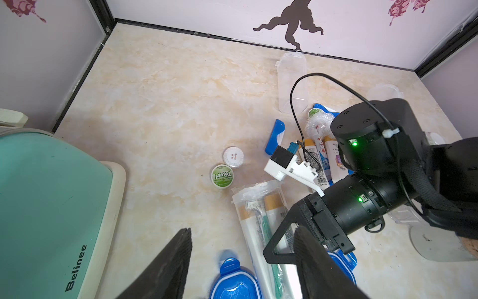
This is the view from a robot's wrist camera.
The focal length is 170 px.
My fingers vs the toiletry kit @ (x=273, y=202): how far apart, left to right?
A: 4.6 cm right
B: 4.6 cm left
A

Forward distance along the gripper's pointing direction, fingertips to the toiletry kit @ (x=273, y=202)?
A: 52.8 cm
B: 19.2 cm
C: 11.6 cm
D: 31.8 cm
C

